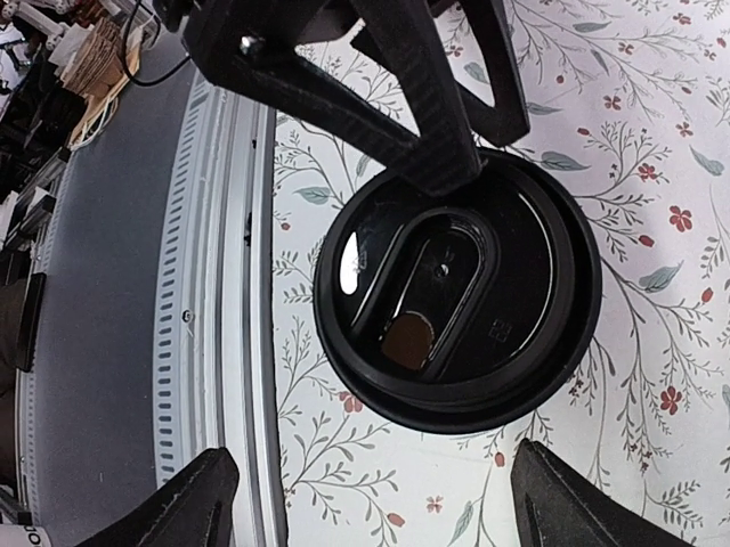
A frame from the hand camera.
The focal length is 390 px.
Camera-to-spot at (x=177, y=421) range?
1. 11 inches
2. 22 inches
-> 1
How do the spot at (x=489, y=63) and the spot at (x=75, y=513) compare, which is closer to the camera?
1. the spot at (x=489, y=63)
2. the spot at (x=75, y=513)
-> 1
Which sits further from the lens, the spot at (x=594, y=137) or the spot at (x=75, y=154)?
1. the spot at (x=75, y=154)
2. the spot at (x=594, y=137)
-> 1
